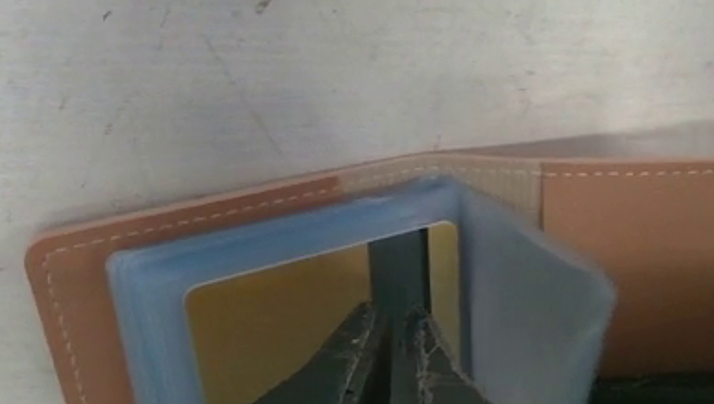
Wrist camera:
[request] how far away is pixel x=530, y=135 from the camera in this shot
No need to be exact. Don't use digits.
[reply] Seventeen centimetres
[request] Find the depth of pixel x=2, y=106. No need to be exact. Don't use digits.
[reply] Fourteen centimetres
[request] depth of pixel x=194, y=266
No need to be exact. Don't use digits.
[reply] Fourteen centimetres
[request] Depth reading at pixel x=78, y=178? No need to be exact. Don't use digits.
[reply] Fifteen centimetres
[request] Can you tell how far pixel x=8, y=157 is from the camera? No need to be exact. Don't use digits.
[reply] Fourteen centimetres
[request] What's the depth of pixel x=427, y=30 in this frame? No need to be exact. Don't use digits.
[reply] Sixteen centimetres
